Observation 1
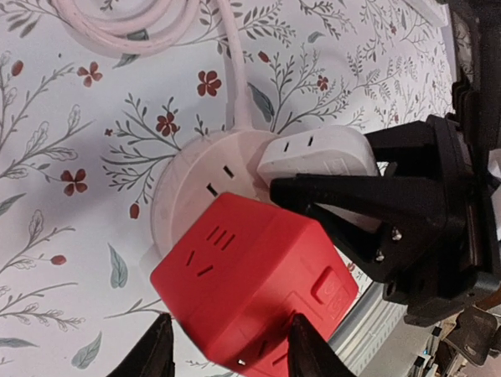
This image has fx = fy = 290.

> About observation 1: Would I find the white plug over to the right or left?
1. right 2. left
1
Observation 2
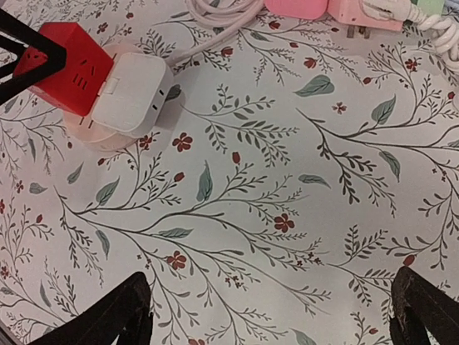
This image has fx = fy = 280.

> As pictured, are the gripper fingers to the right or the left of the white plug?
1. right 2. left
1
